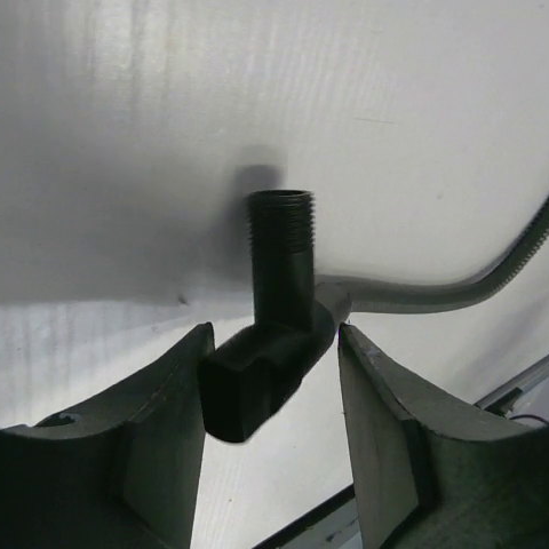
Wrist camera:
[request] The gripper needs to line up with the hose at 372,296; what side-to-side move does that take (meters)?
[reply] right: 0.05
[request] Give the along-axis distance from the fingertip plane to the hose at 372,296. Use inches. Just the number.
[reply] 2
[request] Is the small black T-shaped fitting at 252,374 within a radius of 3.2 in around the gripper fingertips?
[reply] yes
